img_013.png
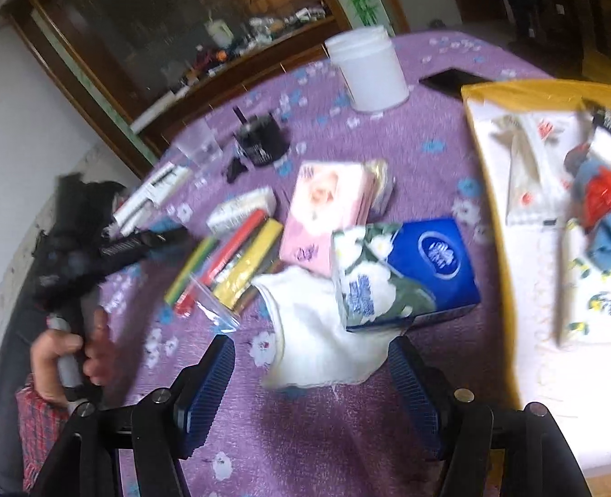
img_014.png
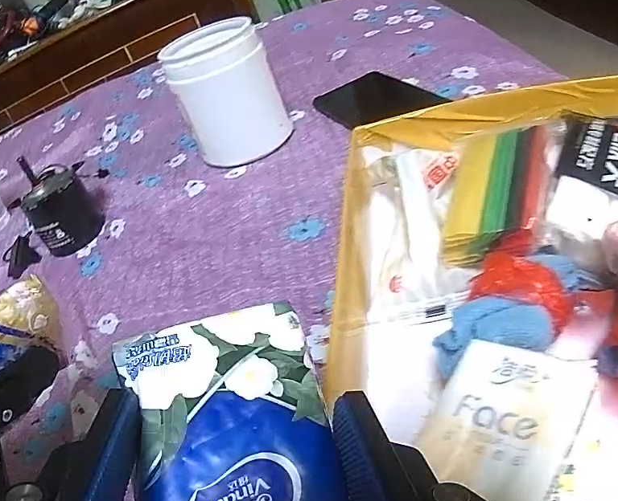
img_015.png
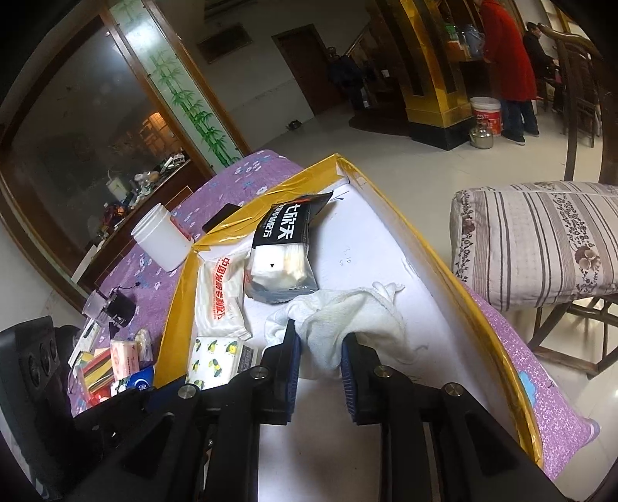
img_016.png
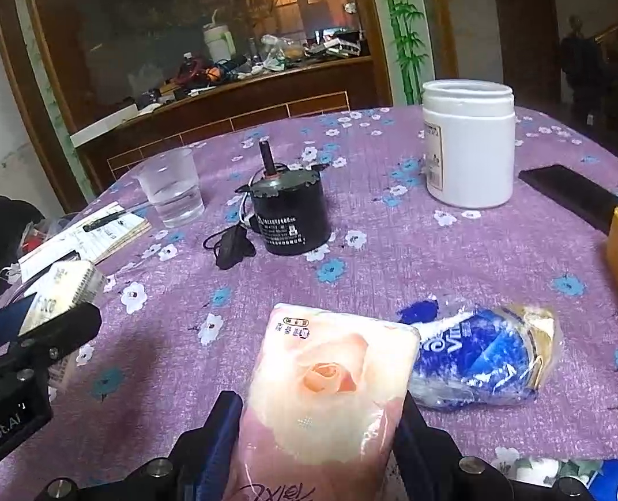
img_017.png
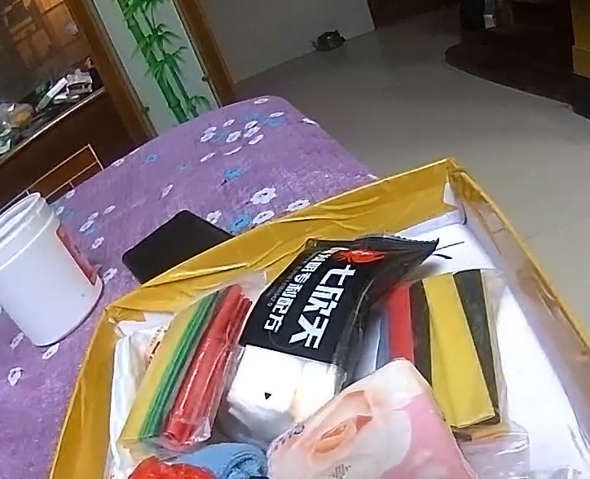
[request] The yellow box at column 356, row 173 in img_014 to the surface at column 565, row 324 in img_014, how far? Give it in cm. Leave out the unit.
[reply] 15
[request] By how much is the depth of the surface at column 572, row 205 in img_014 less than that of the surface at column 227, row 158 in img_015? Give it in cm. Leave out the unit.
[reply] 108
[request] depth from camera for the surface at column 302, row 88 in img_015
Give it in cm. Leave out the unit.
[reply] 373
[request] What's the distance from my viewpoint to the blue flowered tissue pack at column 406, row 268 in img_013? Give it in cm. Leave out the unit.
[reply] 13
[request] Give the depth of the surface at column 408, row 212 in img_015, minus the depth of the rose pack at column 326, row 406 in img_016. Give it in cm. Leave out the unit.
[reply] 123
